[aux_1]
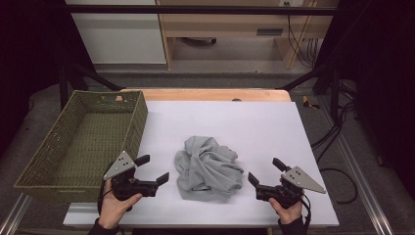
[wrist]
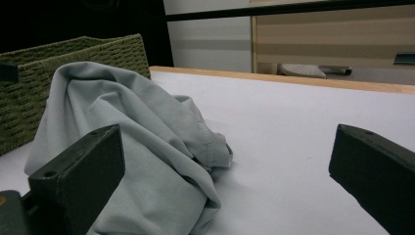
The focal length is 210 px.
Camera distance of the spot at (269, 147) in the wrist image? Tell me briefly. Looks like 27.8 cm.
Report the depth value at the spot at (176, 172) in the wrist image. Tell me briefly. The depth is 17.9 cm.
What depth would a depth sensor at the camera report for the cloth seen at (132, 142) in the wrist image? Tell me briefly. 17.5 cm or so.
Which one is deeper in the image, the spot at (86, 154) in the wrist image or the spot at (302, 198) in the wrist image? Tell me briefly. The spot at (302, 198) in the wrist image is more distant.
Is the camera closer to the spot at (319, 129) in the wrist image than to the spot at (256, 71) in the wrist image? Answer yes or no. Yes
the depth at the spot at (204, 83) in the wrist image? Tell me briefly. Around 50.7 cm.
